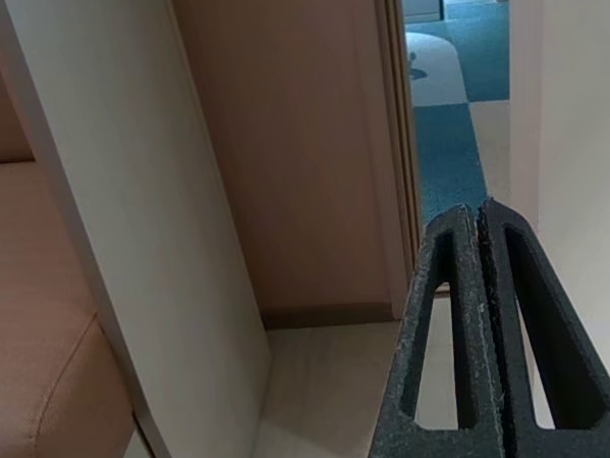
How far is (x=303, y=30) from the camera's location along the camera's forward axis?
1.00 m

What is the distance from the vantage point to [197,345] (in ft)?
3.00

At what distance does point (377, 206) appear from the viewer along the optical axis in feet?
3.81

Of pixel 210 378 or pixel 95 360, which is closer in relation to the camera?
pixel 95 360

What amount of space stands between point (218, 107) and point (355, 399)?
52.8 cm

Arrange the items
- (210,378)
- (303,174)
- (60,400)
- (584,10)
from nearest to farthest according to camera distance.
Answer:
(584,10) < (60,400) < (210,378) < (303,174)

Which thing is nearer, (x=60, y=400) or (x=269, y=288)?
(x=60, y=400)

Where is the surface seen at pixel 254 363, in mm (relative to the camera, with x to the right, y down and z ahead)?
(-85, 228, 1145)

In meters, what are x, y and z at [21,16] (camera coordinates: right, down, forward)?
(-0.237, -0.179, 0.615)

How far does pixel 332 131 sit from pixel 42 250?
465 millimetres

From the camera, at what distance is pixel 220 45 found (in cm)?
102.5

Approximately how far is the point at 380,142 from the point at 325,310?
387 millimetres

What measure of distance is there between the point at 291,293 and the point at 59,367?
2.147 feet

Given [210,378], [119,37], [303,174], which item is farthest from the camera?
[303,174]

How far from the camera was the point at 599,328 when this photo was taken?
0.69 metres

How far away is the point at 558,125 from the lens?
53.4 centimetres

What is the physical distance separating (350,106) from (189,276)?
14.42 inches

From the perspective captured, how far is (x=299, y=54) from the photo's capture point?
102.0cm

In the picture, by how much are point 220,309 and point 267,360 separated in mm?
248

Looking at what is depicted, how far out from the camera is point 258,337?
1192mm

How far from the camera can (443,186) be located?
1.74 meters

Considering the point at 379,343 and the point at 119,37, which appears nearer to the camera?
the point at 119,37

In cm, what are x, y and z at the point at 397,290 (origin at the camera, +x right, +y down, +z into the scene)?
(17.3, 11.5, 124.3)
